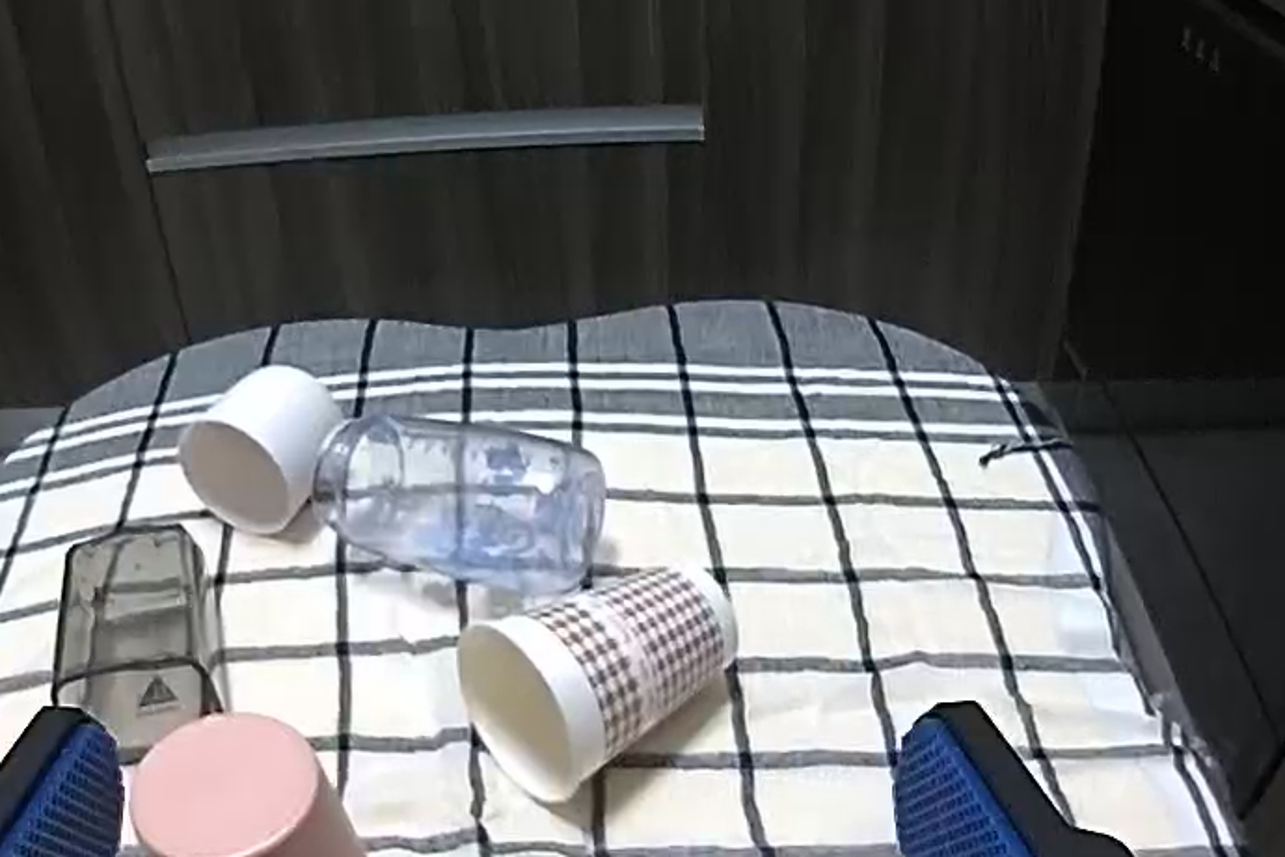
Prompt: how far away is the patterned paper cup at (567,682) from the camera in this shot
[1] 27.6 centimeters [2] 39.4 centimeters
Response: [2] 39.4 centimeters

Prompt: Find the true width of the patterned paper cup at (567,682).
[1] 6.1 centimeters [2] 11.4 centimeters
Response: [1] 6.1 centimeters

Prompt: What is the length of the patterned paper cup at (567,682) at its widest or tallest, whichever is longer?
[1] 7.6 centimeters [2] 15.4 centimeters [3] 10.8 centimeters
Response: [3] 10.8 centimeters

